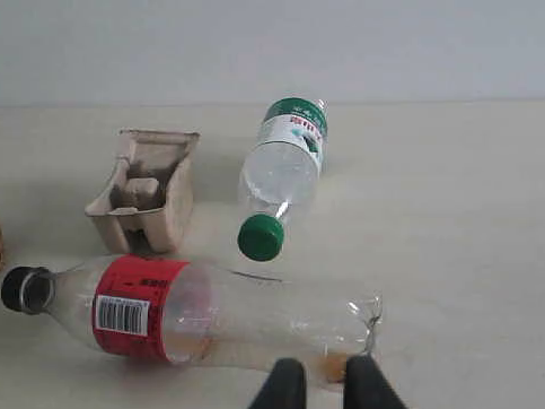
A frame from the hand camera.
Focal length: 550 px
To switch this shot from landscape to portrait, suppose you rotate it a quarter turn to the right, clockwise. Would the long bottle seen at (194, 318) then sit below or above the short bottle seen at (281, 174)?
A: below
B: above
B
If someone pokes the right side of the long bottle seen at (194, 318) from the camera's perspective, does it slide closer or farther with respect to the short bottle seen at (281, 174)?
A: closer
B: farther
B
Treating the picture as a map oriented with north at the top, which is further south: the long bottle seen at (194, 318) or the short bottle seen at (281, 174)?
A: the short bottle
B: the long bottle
B
